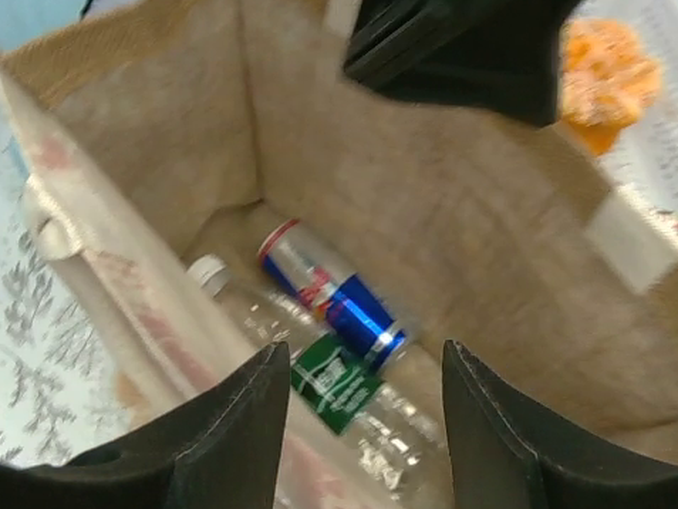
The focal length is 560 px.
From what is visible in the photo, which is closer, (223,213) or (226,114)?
(226,114)

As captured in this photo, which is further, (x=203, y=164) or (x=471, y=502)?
(x=203, y=164)

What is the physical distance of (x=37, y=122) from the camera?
23.0cm

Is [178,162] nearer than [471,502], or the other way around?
[471,502]

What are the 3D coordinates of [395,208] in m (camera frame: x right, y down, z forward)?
(0.038, -0.031, 0.375)

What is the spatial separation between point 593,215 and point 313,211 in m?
0.241

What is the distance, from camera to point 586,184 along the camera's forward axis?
0.773ft

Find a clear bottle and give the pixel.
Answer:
(341, 391)

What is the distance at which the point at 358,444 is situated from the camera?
1.372ft

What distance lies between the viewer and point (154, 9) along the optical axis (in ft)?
0.883

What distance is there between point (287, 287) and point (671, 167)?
38.0 centimetres

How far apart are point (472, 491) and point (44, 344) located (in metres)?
0.423

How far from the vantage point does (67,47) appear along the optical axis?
0.802 feet

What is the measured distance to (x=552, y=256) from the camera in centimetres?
27.5

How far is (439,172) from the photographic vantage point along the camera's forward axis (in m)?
0.319

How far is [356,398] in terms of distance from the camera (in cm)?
41.8

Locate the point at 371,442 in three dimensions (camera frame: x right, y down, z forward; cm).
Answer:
(2.5, 14.4, 41.9)

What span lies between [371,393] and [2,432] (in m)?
0.271
